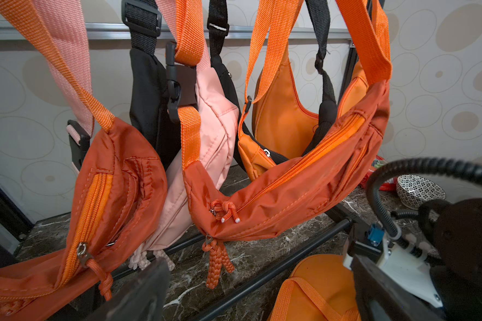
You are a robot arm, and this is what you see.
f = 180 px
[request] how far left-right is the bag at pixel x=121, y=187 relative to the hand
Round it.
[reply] About 14 centimetres left.
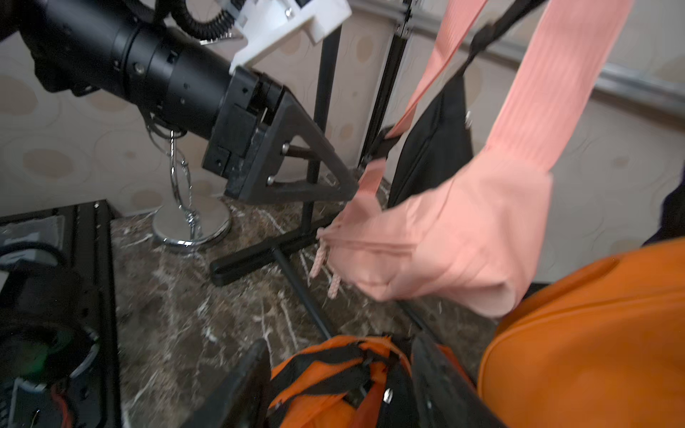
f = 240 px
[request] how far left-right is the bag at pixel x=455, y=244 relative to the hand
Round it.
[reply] About 8 centimetres right.
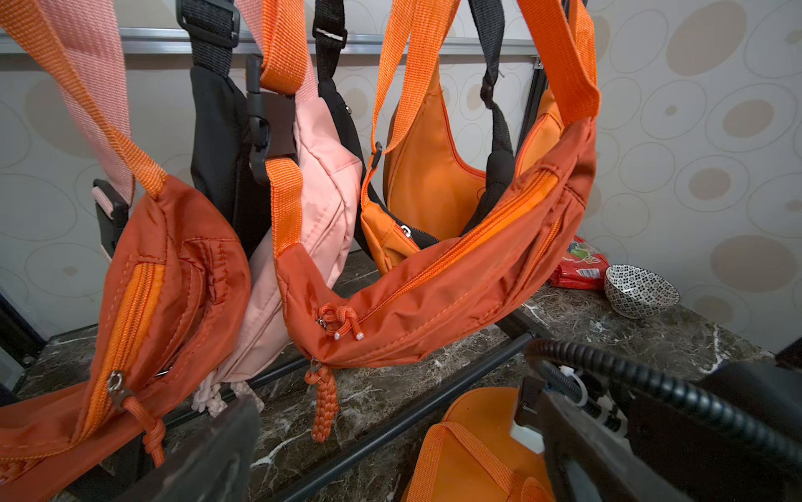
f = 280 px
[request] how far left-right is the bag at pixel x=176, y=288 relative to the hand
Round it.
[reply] About 15 centimetres left.
